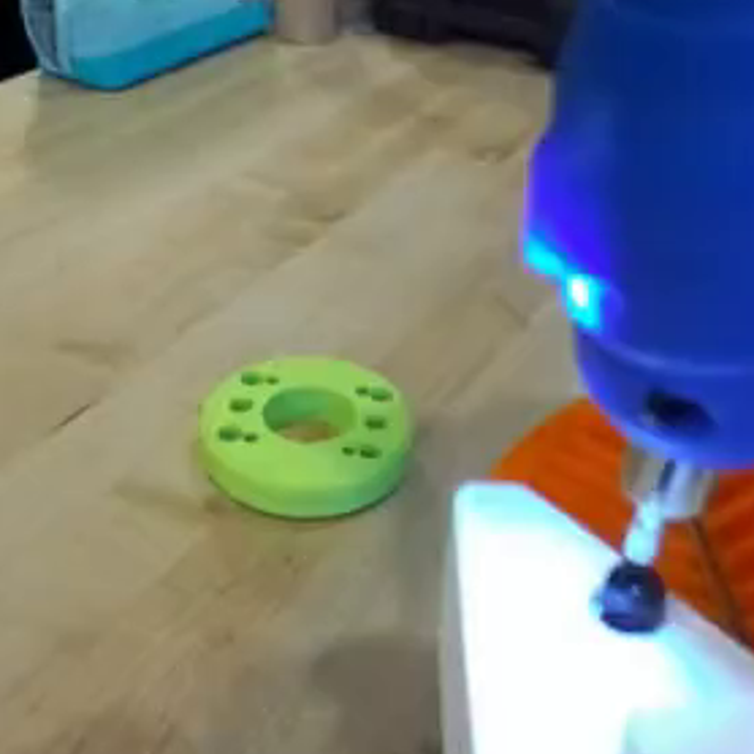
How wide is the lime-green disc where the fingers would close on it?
3.5 inches

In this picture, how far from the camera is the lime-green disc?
17.4 inches

